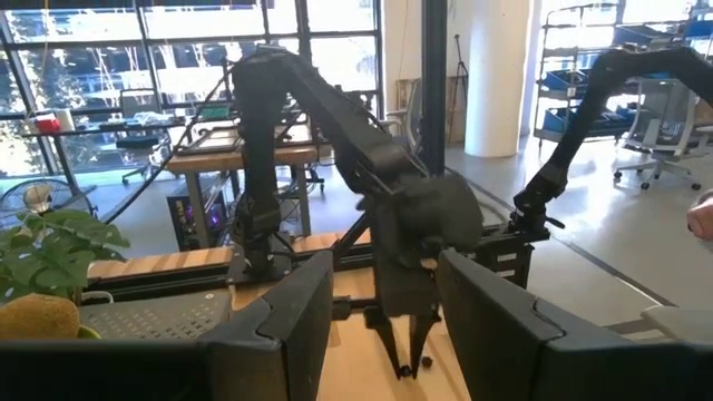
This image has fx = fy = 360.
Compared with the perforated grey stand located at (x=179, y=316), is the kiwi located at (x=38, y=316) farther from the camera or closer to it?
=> closer
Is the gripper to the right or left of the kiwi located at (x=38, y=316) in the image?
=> right
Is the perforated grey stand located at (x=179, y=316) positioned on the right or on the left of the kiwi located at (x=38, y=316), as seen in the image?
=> right
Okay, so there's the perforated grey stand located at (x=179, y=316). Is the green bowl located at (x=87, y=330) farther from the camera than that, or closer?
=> closer
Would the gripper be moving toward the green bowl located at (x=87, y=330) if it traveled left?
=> yes
